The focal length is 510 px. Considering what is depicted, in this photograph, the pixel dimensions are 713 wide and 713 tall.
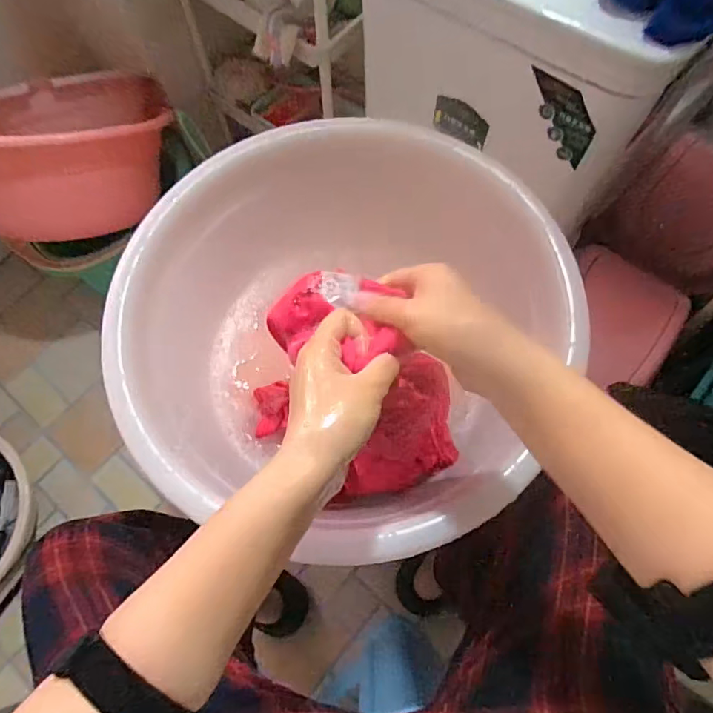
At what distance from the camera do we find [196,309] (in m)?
0.59

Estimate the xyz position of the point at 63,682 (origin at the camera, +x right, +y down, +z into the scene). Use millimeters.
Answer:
(-140, 156, 243)

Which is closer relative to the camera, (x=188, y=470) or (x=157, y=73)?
(x=188, y=470)

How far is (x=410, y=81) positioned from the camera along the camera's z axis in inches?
25.45

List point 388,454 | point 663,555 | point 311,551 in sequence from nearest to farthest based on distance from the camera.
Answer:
point 663,555, point 311,551, point 388,454

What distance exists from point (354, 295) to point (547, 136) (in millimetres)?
340

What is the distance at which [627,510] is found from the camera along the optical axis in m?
0.26

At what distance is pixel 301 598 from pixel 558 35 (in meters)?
0.96

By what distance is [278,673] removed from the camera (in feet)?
3.04

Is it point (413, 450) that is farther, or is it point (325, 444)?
point (413, 450)

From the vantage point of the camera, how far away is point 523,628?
455 millimetres

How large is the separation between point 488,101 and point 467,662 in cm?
59.1

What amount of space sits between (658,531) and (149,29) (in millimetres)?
1105

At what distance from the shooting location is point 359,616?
97.4cm

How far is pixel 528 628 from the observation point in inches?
17.80

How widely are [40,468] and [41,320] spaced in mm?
372

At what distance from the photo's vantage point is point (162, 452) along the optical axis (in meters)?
0.46

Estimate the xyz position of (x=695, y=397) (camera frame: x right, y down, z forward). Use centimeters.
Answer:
(55.0, 6.7, 82.5)

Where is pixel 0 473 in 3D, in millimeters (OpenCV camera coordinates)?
(-713, 234, 1020)

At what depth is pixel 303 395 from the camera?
336mm

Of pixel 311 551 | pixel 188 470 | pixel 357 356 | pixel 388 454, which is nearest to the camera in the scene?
pixel 357 356

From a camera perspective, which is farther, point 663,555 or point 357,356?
point 357,356

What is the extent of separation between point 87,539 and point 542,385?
0.47 m
